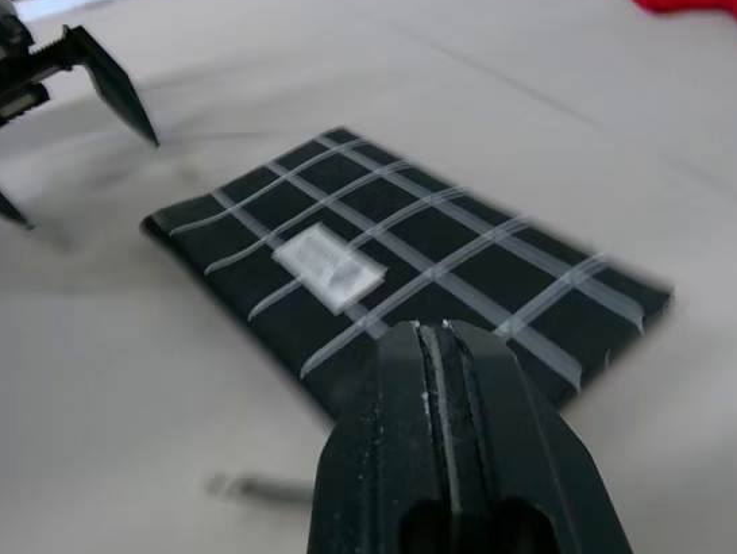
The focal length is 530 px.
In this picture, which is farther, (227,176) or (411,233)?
(227,176)

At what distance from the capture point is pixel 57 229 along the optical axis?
28.2cm

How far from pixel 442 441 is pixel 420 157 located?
0.241 metres

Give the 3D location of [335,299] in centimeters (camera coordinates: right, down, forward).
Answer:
(-1.3, 0.9, 20.5)

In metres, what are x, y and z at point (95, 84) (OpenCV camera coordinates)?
(-0.151, -0.106, 0.296)

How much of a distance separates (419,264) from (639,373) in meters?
0.088

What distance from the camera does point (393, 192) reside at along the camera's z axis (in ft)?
0.823

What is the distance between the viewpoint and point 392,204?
0.244 meters

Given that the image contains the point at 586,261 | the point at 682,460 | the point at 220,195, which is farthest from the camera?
the point at 220,195

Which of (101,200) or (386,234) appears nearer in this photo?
(386,234)

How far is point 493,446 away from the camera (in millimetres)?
60

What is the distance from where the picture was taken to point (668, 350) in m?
0.174

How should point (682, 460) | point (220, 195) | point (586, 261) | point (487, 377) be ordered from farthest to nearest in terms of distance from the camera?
point (220, 195) > point (586, 261) > point (682, 460) > point (487, 377)

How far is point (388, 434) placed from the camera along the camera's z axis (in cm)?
6.3

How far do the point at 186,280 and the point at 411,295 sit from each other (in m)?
0.105

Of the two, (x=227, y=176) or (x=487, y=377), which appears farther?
(x=227, y=176)

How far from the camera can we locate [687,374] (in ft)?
0.547

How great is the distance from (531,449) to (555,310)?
0.133 meters

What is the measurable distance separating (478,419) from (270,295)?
6.28 inches

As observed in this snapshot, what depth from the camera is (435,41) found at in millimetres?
403

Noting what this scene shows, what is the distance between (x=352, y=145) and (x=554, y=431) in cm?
24.4

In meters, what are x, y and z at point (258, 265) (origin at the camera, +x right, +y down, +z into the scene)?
(-0.047, -0.005, 0.229)

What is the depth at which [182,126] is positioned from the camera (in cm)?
35.0
